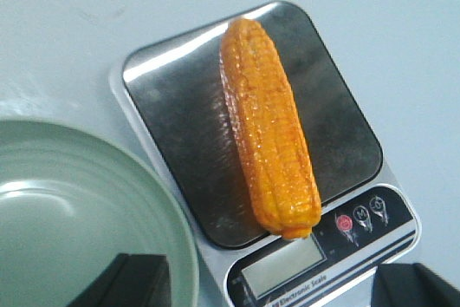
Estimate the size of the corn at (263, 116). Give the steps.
Physical span ≈ 13.3 cm
Opposite edges: (239, 19), (294, 237)
Apparent span = sqrt((294 - 239)^2 + (237 - 19)^2) = 225 px
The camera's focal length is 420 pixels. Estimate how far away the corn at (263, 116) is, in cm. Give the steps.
Distance from the camera = focal length * physical span / apparent span = 420 * 13.3 / 225 = 24.8 cm
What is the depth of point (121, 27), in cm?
30.8
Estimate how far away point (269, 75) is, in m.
0.24
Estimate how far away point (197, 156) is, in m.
0.26
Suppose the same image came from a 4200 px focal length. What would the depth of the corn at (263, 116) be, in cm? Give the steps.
Distance from the camera = focal length * physical span / apparent span = 4200 * 13.3 / 225 = 248.3 cm
